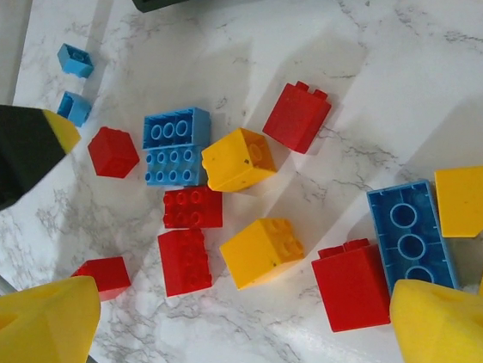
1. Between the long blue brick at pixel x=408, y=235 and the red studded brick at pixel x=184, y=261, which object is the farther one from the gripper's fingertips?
The red studded brick.
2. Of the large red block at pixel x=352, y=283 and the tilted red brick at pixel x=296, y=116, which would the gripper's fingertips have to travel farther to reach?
The tilted red brick.
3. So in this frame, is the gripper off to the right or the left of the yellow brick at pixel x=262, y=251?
Left.
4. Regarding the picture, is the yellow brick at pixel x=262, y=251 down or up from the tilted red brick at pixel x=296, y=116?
Down.
